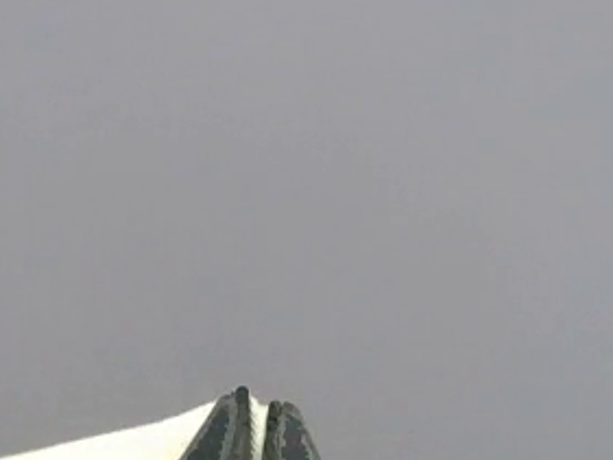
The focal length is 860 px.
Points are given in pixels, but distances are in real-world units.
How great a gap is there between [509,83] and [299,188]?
0.460 ft

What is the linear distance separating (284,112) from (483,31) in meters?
0.123

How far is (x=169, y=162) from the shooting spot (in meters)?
0.509

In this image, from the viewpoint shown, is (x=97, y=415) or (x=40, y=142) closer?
(x=40, y=142)

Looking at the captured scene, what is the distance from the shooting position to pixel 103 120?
491 millimetres

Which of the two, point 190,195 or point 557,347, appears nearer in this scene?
point 190,195

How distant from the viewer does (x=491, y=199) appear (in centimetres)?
55.9

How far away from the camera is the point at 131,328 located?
1.834ft

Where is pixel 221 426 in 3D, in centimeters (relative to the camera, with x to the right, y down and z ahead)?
(-1.3, 3.0, 12.6)

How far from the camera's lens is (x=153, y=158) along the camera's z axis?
506 mm

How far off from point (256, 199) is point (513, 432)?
297 mm

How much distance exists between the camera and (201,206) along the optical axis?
1.727 feet

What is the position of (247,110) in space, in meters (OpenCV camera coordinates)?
(-0.034, -0.068, 0.503)

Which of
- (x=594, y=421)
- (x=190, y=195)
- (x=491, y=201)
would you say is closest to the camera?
(x=190, y=195)

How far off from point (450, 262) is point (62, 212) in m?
0.253

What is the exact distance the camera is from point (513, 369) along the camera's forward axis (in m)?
0.632

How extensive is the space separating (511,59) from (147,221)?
0.238m

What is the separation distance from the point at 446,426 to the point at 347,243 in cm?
18.8

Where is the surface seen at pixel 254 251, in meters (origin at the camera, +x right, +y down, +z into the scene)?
(-0.034, 0.015, 0.547)

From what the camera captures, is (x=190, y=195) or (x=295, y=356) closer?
(x=190, y=195)

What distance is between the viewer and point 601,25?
51.8 centimetres

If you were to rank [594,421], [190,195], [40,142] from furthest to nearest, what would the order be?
[594,421] > [190,195] > [40,142]

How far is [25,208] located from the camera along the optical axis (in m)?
0.506
